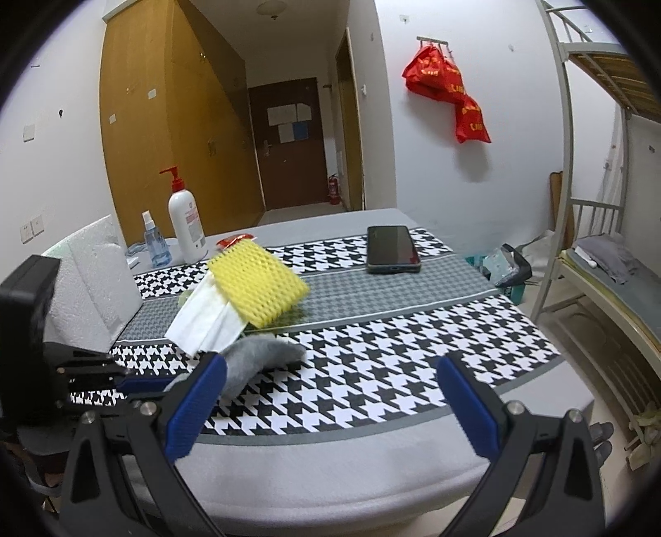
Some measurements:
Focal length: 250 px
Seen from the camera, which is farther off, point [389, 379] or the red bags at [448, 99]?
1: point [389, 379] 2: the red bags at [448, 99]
2
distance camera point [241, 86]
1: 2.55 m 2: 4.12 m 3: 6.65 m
1
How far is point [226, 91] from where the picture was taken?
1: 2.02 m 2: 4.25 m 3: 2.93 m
1
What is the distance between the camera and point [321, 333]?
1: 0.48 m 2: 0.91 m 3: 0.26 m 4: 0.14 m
3
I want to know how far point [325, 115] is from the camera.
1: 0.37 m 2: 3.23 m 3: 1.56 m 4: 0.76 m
2
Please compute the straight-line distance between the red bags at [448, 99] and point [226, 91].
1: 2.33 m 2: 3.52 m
1
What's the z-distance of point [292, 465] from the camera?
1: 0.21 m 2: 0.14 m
2
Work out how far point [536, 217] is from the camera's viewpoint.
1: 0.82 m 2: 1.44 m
2
